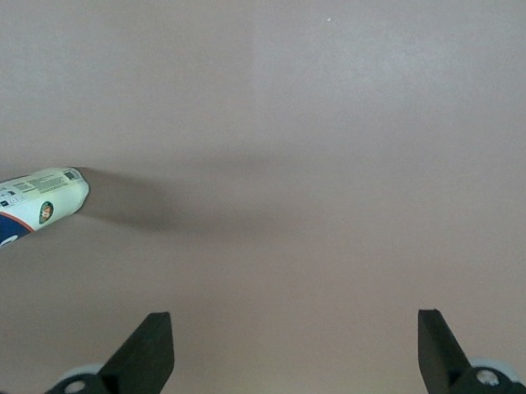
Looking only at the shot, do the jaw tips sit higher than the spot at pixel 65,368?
Yes
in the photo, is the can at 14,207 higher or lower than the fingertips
Higher
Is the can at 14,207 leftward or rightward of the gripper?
Left
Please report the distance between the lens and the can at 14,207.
0.460 m
